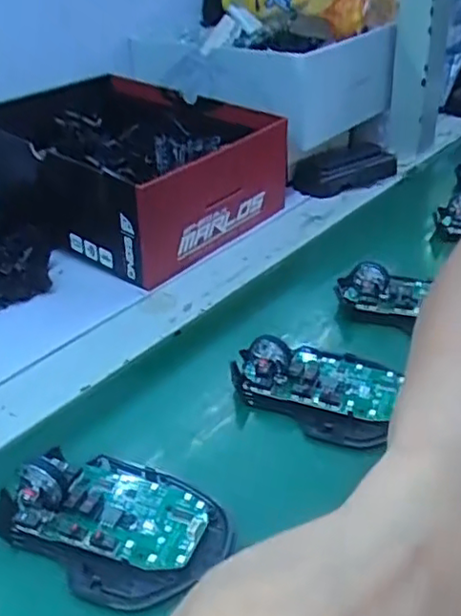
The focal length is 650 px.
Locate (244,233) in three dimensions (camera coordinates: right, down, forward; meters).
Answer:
(0.013, -0.066, 0.579)

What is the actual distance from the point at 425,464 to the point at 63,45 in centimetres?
74.7

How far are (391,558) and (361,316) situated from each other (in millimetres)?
311

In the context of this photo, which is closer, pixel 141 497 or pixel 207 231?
pixel 141 497

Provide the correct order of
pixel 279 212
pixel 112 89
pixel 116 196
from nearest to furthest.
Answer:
1. pixel 116 196
2. pixel 279 212
3. pixel 112 89

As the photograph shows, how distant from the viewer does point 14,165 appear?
0.553 m

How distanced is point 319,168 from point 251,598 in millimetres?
543

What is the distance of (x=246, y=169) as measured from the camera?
0.573m

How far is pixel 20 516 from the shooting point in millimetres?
317

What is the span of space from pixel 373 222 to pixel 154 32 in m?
0.319

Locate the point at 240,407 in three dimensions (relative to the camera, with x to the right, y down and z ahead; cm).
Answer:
(0.6, 6.0, 39.5)

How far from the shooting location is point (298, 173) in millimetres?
658

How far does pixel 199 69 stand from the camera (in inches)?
27.06

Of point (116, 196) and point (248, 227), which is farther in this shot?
point (248, 227)

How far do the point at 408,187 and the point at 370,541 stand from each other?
552mm

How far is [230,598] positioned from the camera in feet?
0.489

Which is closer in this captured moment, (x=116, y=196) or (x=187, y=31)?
(x=116, y=196)

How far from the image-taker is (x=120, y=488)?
33.4 centimetres

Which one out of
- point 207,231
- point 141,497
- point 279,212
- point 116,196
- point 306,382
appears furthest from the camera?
point 279,212

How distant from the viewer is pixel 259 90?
26.10 inches

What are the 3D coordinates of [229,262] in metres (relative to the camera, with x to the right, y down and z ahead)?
(-0.001, -0.038, 0.542)

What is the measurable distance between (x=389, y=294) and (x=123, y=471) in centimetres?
22.2

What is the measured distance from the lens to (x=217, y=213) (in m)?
0.551
